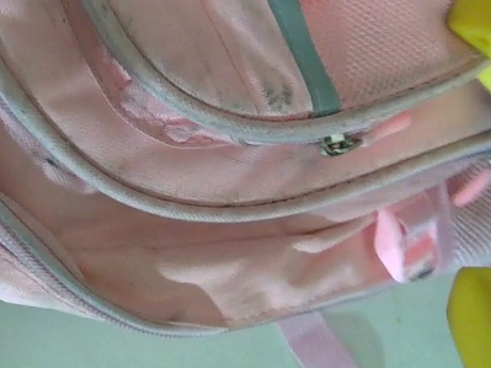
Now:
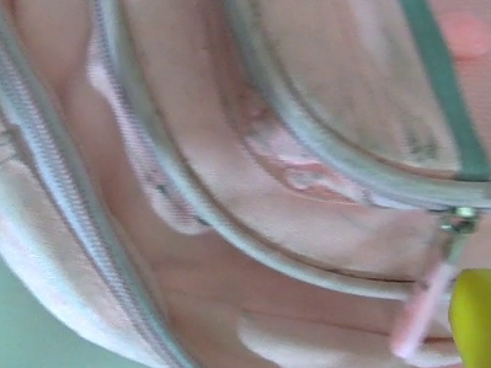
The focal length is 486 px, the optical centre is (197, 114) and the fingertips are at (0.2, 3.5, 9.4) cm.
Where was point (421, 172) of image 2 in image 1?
[280, 119]
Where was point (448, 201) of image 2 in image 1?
[308, 137]
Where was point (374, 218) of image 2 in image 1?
[252, 152]
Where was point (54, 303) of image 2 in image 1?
out of view
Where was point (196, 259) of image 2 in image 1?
[97, 214]
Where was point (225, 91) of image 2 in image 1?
[92, 60]
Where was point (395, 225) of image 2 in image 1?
[271, 153]
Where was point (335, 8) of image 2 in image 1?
out of view
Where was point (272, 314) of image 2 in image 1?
[179, 245]
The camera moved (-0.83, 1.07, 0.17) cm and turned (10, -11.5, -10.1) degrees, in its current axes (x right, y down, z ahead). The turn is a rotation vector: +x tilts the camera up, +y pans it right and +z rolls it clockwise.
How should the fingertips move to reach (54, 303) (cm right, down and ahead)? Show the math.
In image 1: out of view, so can't triangulate
Depth ≈ 15.2 cm
Right of the camera = (x - centre x) * depth / focal length = (54 - 197) * 15.2 / 486 = -4.5 cm
Down from the camera = (y - centre y) * depth / focal length = (303 - 114) * 15.2 / 486 = 5.9 cm
Offset = (right, down, depth) - fingertips = (-4.5, 5.9, 15.2) - (0.2, 3.5, 9.4) = (-4.7, 2.4, 5.8) cm
Between the fingers? no
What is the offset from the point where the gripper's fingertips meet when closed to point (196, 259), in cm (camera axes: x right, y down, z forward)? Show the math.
In image 1: (97, 214)
Lens distortion: small
With the camera's turn undone = (97, 214) rotated by (-10, 11.5, 10.1) degrees = (169, 291)
Shift in y = 291 - 259 = 32 px
Pixels from centre = 291 - 114 = 177 px
Depth = (focal length * move down - pixels from centre * move ahead) / shift = (486 * 1.07 - 177 * 0.17) / 32 = (520.02 - 30.09) / 32 = 489.93 / 32 = 15.3 cm
Right of the camera = (x - centre x) * depth / focal length = (196 - 197) * 15.3 / 486 = 0.0 cm
Down from the camera = (y - centre y) * depth / focal length = (259 - 114) * 15.3 / 486 = 4.6 cm
Offset = (right, down, depth) - fingertips = (0.0, 4.6, 15.3) - (0.2, 3.5, 9.4) = (-0.2, 1.1, 5.9) cm
Between the fingers? no
